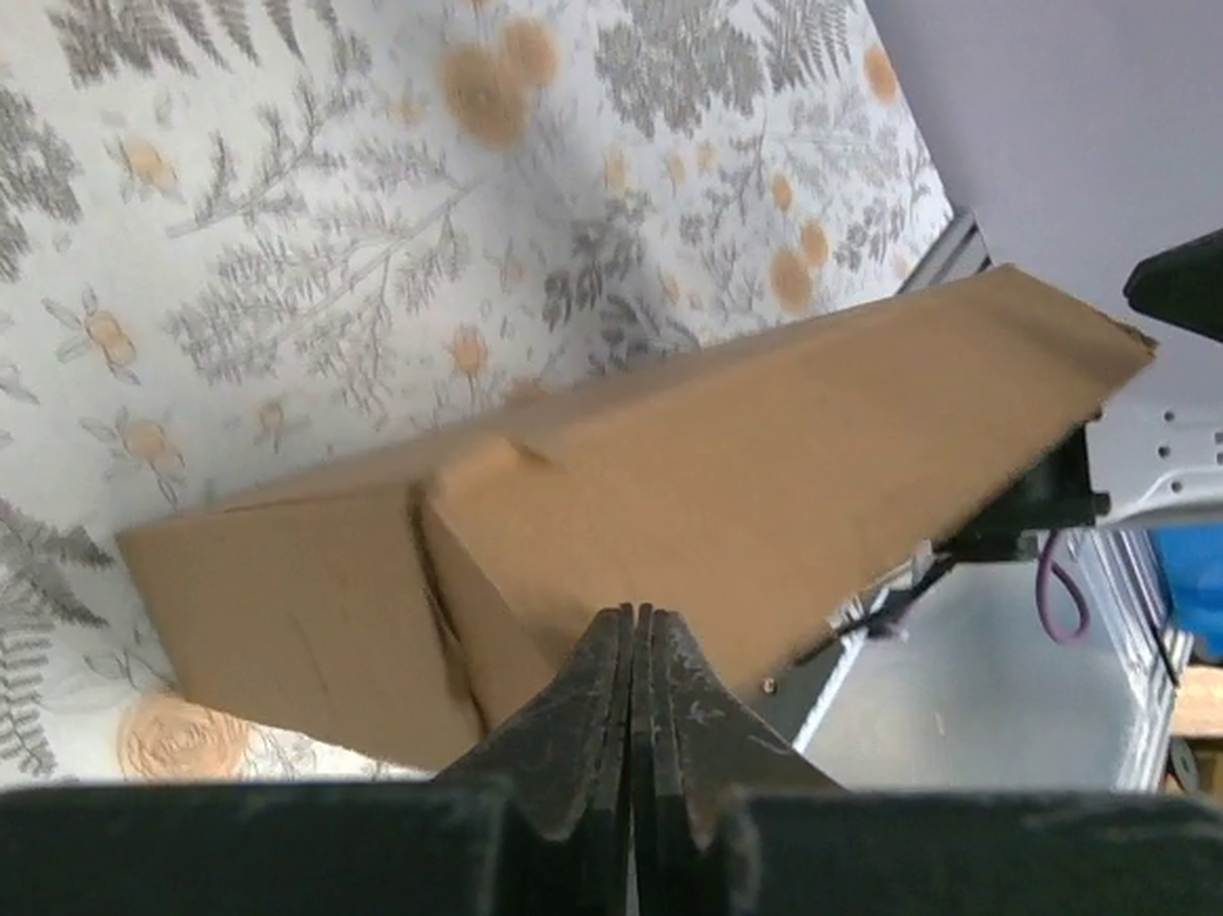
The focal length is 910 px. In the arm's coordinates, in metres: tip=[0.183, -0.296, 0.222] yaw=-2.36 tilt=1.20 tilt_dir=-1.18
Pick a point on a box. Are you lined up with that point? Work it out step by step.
Box: pixel (711, 488)
Spot straight below the gripper: (206, 645)
Error right in the image ~ 0.029 m
Error up in the image ~ 0.029 m
Image right, in the arm's axes = (cos(yaw), sin(yaw)) = (cos(-2.36), sin(-2.36)) = (-0.710, -0.704)
Image up, in the arm's axes = (-sin(yaw), cos(yaw)) = (0.704, -0.710)
Move = error right * image right + error up * image up = 0.029 * (-0.710, -0.704) + 0.029 * (0.704, -0.710) = (0.000, -0.041) m
Goal = tip + move = (0.183, -0.296) + (0.000, -0.041) = (0.183, -0.337) m
Length of the move = sqrt(0.000**2 + (-0.041)**2) = 0.041 m
Lined up (within 0.02 m)? 0.041 >= 0.02, so no
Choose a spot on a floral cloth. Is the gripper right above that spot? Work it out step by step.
Floral cloth: pixel (192, 240)
Spot straight below the gripper: (206, 645)
Error right in the image ~ -0.017 m
Error up in the image ~ 0.138 m
Image right, in the arm's axes = (cos(yaw), sin(yaw)) = (cos(-2.36), sin(-2.36)) = (-0.710, -0.704)
Image up, in the arm's axes = (-sin(yaw), cos(yaw)) = (0.704, -0.710)
Move = error right * image right + error up * image up = -0.017 * (-0.710, -0.704) + 0.138 * (0.704, -0.710) = (0.109, -0.086) m
Goal = tip + move = (0.183, -0.296) + (0.109, -0.086) = (0.292, -0.382) m
Length of the move = sqrt(0.109**2 + (-0.086)**2) = 0.139 m
Lined up (within 0.02 m)? 0.139 >= 0.02, so no
